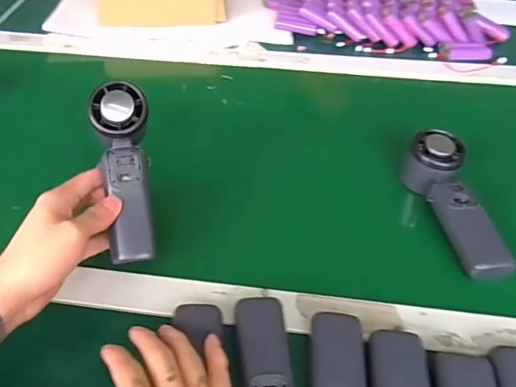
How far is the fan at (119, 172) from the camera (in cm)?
48.4
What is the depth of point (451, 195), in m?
0.49
